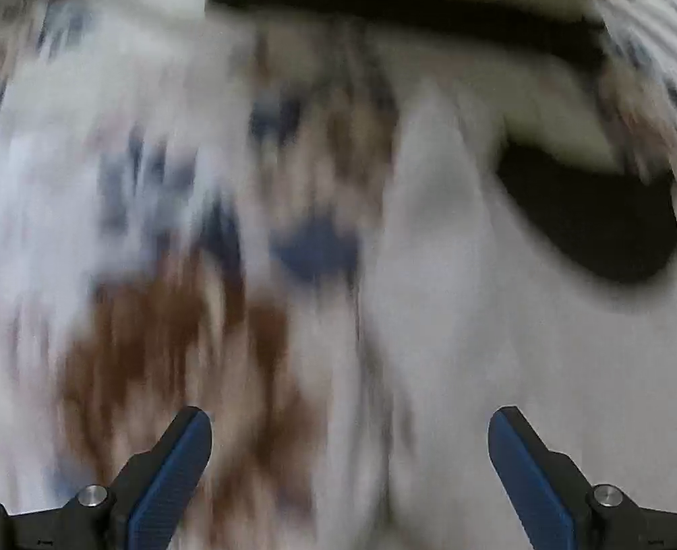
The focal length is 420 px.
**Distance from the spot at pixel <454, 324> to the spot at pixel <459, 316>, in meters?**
0.005 m

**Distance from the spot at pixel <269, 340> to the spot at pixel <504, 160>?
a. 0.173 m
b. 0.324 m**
a.

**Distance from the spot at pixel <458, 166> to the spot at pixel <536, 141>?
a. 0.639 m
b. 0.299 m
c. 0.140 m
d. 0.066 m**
d.

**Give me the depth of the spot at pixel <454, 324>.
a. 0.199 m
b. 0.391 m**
a.

